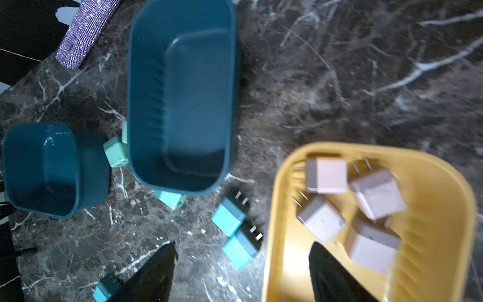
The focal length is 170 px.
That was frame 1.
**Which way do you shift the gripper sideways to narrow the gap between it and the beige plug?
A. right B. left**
A

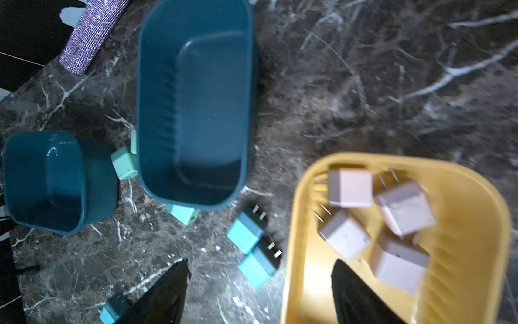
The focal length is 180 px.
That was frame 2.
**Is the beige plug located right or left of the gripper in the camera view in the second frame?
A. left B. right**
B

